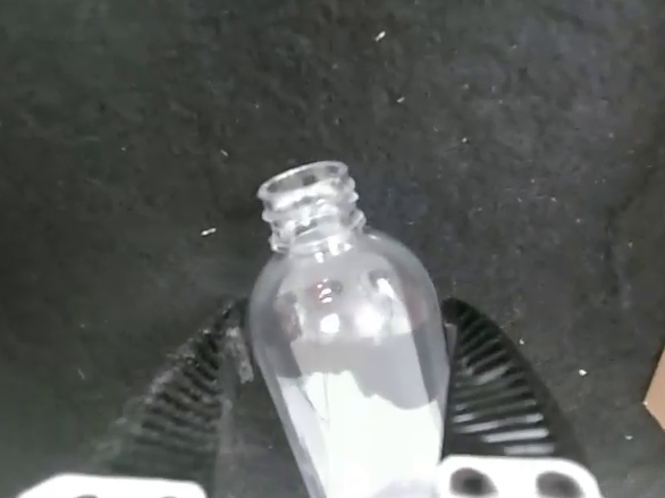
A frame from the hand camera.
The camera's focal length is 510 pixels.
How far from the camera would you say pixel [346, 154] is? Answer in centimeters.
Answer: 12.2
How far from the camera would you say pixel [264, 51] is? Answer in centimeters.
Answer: 11.2
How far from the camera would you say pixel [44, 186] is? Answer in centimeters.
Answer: 12.1
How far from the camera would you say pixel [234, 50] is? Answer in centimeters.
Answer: 11.2
